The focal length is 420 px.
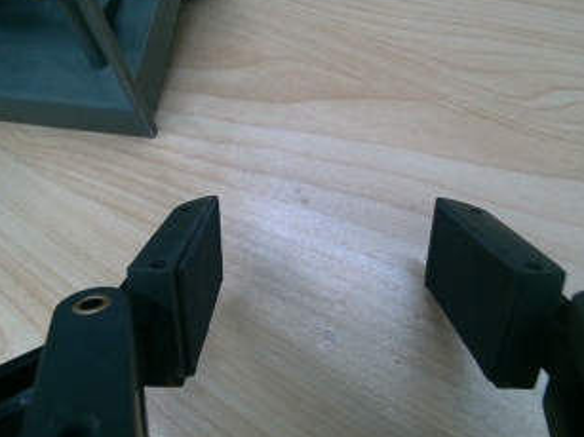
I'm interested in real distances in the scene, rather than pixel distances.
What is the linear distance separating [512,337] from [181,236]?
0.061 meters

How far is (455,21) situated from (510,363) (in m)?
0.139

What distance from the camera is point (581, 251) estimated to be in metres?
0.111

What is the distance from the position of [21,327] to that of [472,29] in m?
0.184

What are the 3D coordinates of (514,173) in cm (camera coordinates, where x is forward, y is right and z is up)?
(12.5, 6.8, 1.4)

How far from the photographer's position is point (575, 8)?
6.25 inches

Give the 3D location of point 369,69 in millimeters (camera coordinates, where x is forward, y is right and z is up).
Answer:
(153, 29, 56)

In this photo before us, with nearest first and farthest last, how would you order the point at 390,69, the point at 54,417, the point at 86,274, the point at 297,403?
1. the point at 54,417
2. the point at 297,403
3. the point at 86,274
4. the point at 390,69

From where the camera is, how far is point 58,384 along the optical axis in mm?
50

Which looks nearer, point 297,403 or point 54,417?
point 54,417

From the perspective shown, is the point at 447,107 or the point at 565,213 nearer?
the point at 565,213

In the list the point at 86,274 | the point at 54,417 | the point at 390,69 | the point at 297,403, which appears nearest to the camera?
the point at 54,417

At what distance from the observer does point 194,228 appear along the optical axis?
80mm

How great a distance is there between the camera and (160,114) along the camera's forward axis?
150 mm

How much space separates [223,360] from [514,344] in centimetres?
6.7

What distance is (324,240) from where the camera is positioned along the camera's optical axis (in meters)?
0.120

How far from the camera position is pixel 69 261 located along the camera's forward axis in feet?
0.407

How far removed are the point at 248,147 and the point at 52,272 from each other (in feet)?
0.235

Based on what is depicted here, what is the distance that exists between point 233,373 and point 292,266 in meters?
0.032

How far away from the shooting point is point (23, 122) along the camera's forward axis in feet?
0.504

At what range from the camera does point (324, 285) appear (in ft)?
0.372

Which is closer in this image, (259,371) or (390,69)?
(259,371)

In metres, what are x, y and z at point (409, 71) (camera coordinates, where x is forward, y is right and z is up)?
(0.151, 0.043, 0.054)
